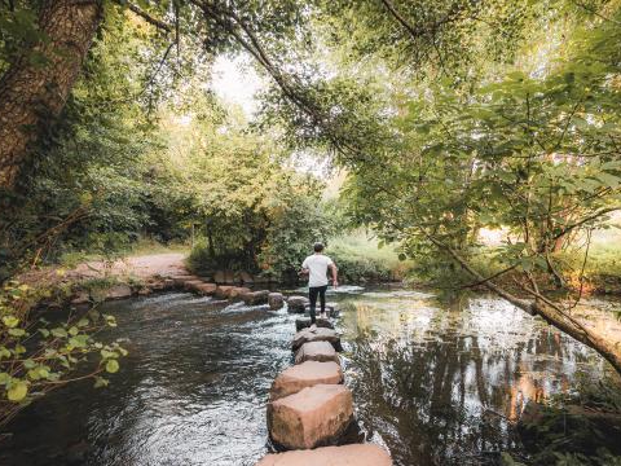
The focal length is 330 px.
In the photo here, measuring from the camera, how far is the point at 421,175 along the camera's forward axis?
11.1 feet

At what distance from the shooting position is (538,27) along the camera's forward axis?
188 inches

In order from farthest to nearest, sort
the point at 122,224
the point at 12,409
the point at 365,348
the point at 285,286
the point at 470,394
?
the point at 285,286
the point at 122,224
the point at 365,348
the point at 470,394
the point at 12,409

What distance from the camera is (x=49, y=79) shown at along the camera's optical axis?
2.34 m

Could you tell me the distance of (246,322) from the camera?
8418 millimetres

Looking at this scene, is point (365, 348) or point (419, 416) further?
point (365, 348)

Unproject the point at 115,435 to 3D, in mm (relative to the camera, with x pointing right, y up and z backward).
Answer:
(-2236, -2329, -3866)

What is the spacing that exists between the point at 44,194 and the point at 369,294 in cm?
1106

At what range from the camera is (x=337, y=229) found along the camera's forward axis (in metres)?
14.7

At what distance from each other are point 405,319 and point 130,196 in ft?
27.8

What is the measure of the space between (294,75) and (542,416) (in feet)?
17.3

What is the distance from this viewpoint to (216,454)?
11.6 ft

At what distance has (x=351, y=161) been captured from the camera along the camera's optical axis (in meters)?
4.32

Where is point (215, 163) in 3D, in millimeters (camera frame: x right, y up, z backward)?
(-3748, 2738, -13228)

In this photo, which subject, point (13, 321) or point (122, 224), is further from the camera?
point (122, 224)

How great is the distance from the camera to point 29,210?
2.46m

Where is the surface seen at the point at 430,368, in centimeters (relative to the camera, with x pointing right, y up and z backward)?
(207, -233, -571)

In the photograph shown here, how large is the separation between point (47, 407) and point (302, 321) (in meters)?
4.59

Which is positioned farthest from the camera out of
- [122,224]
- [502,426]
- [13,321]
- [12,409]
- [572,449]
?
[122,224]

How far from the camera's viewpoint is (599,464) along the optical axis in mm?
2792

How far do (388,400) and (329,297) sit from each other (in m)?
7.46

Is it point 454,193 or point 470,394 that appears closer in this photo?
point 454,193

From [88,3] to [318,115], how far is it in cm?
276
